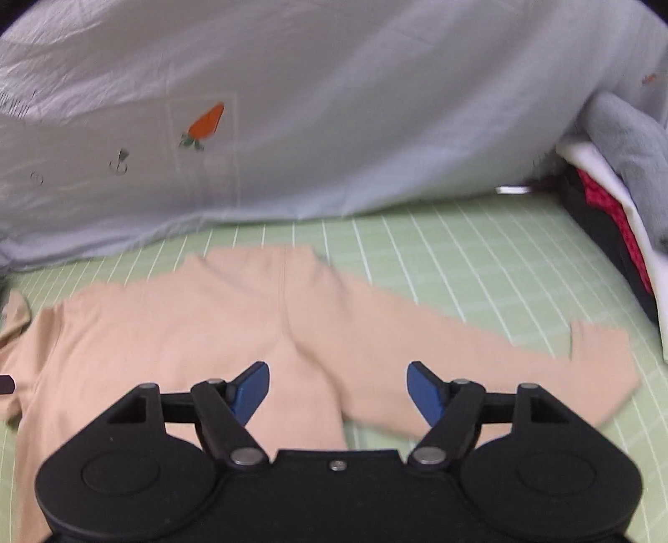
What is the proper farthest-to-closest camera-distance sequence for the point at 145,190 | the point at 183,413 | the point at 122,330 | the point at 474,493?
the point at 145,190
the point at 122,330
the point at 183,413
the point at 474,493

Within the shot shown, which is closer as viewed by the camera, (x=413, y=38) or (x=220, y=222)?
(x=413, y=38)

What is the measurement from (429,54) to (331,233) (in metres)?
0.238

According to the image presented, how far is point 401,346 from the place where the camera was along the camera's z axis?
0.253 metres

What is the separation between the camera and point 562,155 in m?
0.351

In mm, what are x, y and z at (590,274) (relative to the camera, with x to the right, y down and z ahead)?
(314, -20, 300)

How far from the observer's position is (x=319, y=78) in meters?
0.263

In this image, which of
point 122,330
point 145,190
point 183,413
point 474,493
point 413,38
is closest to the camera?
point 474,493

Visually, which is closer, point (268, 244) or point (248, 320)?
point (248, 320)

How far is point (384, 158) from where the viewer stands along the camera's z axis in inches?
13.54

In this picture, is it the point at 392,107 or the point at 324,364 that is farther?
the point at 392,107

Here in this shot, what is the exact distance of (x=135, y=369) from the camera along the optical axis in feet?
0.795

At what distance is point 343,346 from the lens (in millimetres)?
257

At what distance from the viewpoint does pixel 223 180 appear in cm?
35.1

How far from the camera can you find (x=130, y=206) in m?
0.358

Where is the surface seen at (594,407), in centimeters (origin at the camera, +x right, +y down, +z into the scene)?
(21.9, 10.2, 18.9)

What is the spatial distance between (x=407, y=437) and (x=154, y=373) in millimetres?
222

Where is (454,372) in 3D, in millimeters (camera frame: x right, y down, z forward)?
(90, 66, 232)

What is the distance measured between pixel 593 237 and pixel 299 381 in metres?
0.440

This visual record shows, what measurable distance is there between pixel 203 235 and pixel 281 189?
12.2cm

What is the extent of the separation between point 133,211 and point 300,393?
1.169ft

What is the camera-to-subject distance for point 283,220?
38.3 centimetres

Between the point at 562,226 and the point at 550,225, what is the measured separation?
2.6 centimetres
